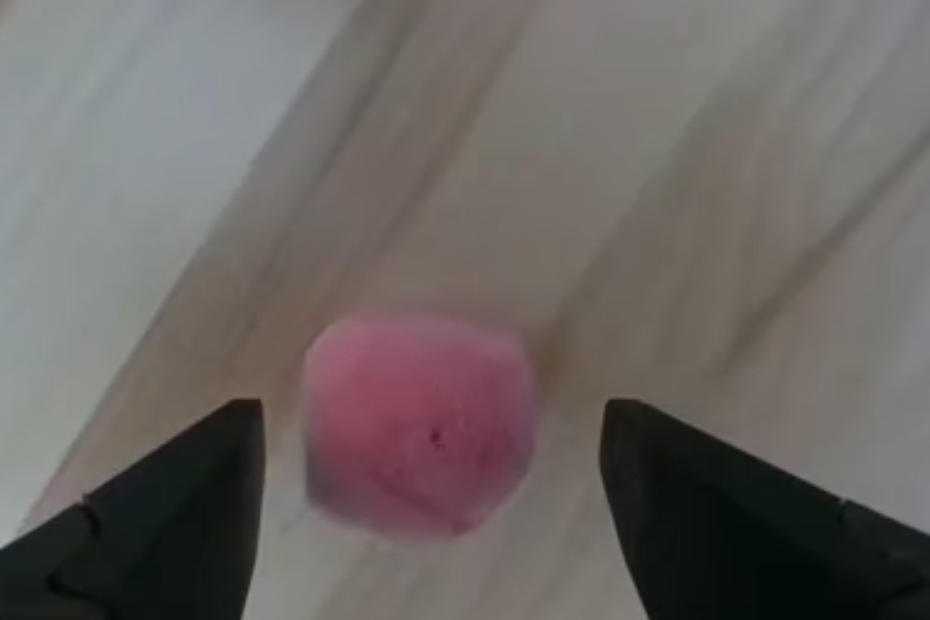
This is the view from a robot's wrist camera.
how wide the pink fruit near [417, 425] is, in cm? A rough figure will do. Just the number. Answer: 3
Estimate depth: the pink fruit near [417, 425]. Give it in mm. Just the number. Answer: 103
